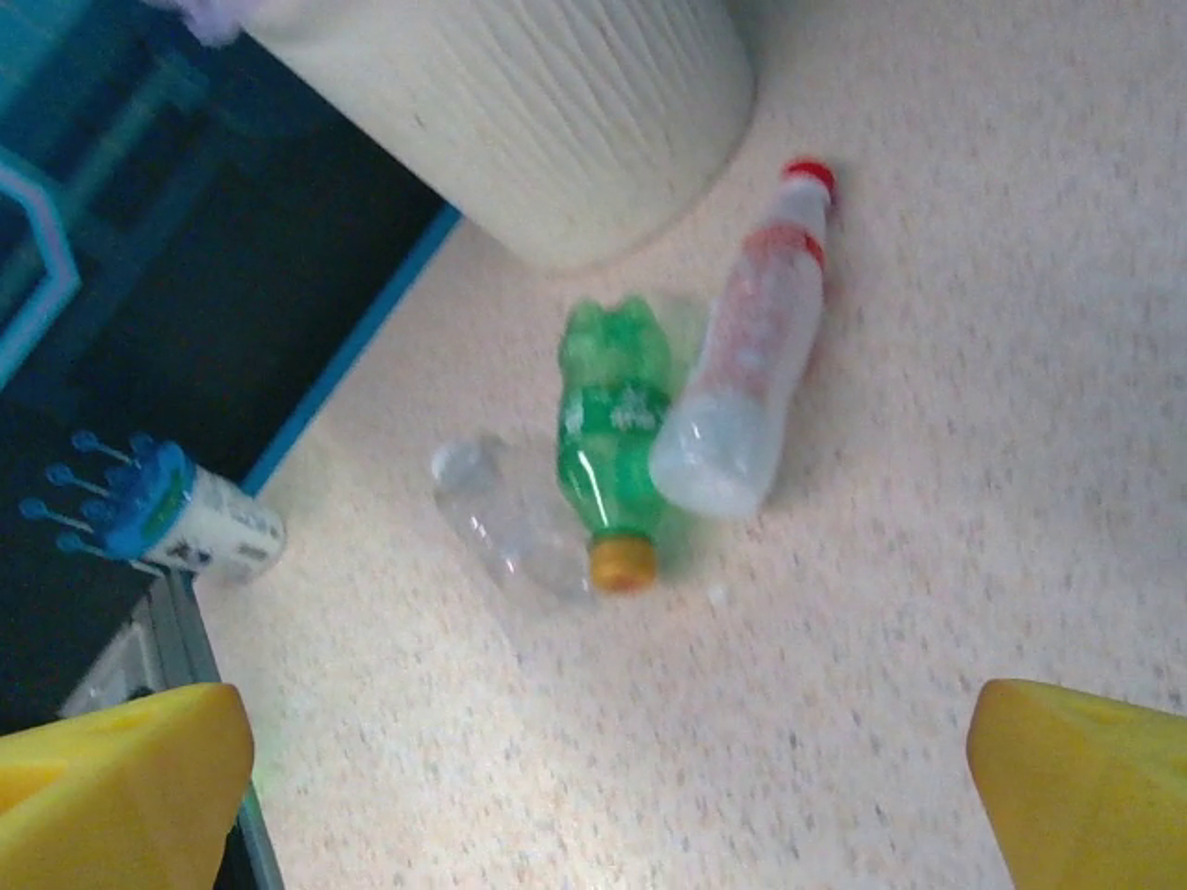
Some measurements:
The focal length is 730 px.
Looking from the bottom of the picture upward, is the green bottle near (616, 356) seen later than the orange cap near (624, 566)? Yes
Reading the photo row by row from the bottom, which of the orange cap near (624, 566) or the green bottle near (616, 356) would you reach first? The orange cap
